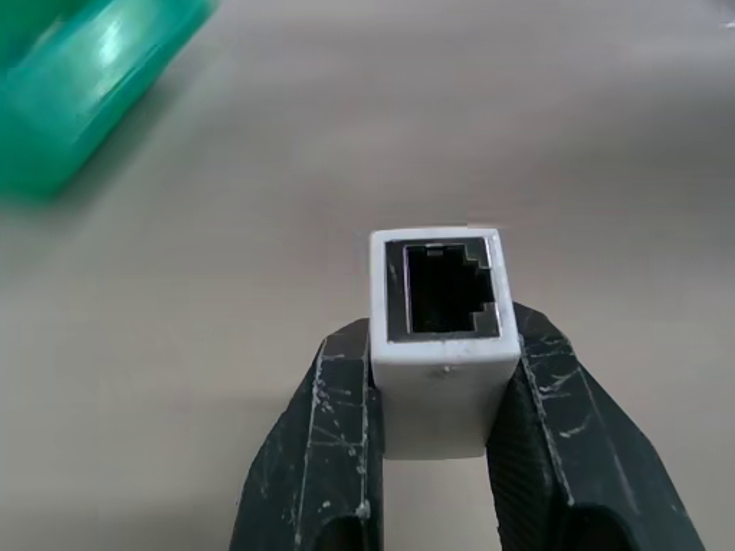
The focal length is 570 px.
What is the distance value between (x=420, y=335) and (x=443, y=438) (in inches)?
0.80

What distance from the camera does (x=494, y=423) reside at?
0.260 ft

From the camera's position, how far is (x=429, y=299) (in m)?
0.085

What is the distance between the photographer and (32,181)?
7.09 inches

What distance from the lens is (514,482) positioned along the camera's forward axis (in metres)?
0.068

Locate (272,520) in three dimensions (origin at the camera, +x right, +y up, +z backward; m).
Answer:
(-0.010, -0.025, -0.057)

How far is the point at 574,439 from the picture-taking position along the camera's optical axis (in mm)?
61

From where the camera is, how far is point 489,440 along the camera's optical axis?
82 mm

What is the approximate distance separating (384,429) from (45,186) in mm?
153

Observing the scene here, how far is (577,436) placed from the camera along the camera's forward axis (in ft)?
0.202

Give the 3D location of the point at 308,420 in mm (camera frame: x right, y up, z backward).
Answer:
(-7, -17, -66)

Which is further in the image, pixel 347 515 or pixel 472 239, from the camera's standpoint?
pixel 472 239

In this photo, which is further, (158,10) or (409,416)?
(158,10)

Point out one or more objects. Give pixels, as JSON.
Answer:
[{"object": "white coupler", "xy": [440, 330]}]

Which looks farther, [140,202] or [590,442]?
[140,202]

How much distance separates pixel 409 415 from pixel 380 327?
0.014 metres

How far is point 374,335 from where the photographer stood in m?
0.071
